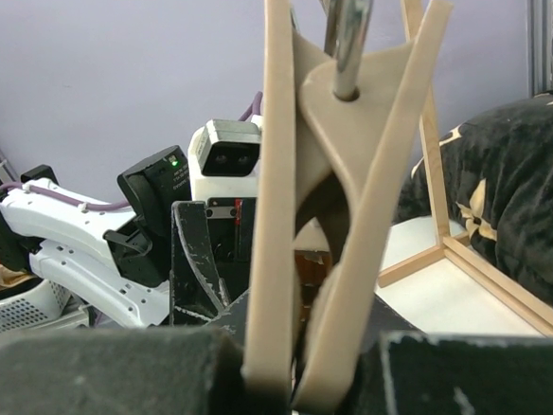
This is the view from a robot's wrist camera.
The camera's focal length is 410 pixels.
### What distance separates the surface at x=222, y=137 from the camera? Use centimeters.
29.8 cm

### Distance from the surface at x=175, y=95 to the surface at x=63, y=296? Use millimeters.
527 mm

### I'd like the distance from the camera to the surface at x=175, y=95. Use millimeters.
737 mm

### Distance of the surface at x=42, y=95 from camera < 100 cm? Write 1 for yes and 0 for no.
1

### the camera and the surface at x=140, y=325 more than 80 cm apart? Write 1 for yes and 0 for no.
0

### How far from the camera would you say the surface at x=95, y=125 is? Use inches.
29.4 in

